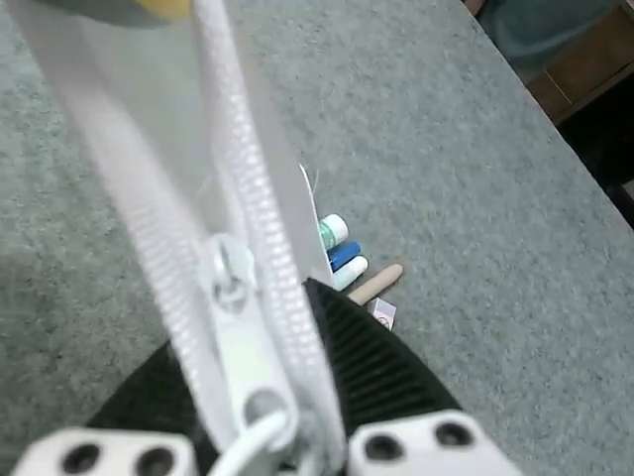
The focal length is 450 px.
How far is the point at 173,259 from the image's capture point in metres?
0.091

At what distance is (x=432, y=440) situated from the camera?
0.075 metres

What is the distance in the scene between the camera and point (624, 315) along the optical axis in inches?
15.56

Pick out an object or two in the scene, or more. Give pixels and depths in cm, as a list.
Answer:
- zipper slider (226,273): 9.3 cm

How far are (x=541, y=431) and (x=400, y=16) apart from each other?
377 mm

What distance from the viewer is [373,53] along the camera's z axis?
40.4 cm

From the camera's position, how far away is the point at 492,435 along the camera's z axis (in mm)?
304

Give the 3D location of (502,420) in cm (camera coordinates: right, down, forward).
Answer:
(13.2, 12.9, 31.1)

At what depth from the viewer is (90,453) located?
2.83 inches

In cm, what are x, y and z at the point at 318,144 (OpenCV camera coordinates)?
(0.6, -6.7, 34.3)

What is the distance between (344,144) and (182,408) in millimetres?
291

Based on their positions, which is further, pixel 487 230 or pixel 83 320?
pixel 487 230

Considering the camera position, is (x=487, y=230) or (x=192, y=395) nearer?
(x=192, y=395)

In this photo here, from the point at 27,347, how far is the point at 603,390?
15.76 inches

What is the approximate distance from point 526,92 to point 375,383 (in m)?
0.461

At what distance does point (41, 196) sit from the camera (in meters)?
0.256

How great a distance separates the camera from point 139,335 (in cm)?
24.7
